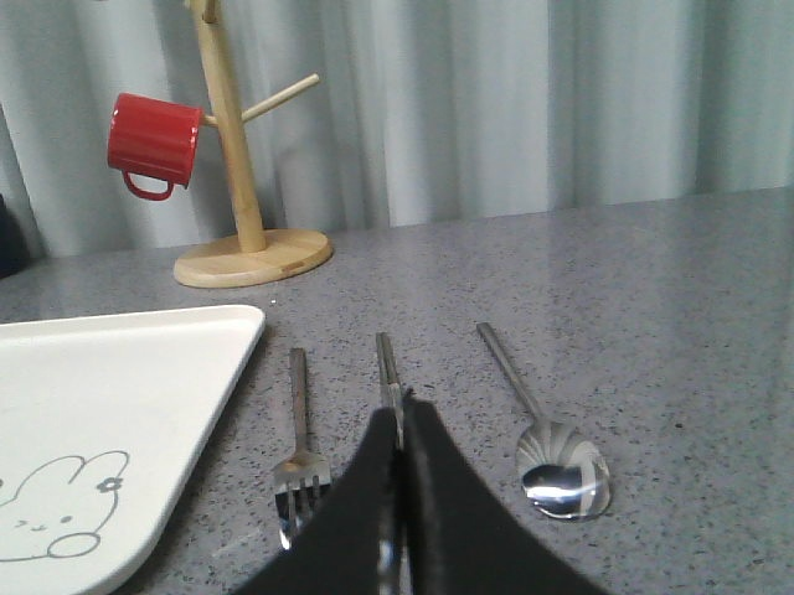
Query: How far must the fingertips go to be at the white plate at (114, 399)?
1: 0.092 metres
2: 0.297 metres
3: 0.201 metres
4: 0.136 metres
Result: 2: 0.297 metres
Query: How far must the arm move sideways so the gripper is aligned with the spoon handle at (484, 327)?
1: 0.055 metres to the right
2: 0.055 metres to the left
Result: 1: 0.055 metres to the right
Query: Measure the sideways offset of the fork at (302, 476) from the jaws.
1: 0.042 metres to the left
2: 0.042 metres to the right
Result: 1: 0.042 metres to the left
Query: Compute the depth of the fork at (302, 476) in camera coordinates.
1: 0.254 metres
2: 0.160 metres
3: 0.063 metres
4: 0.100 metres
Result: 1: 0.254 metres
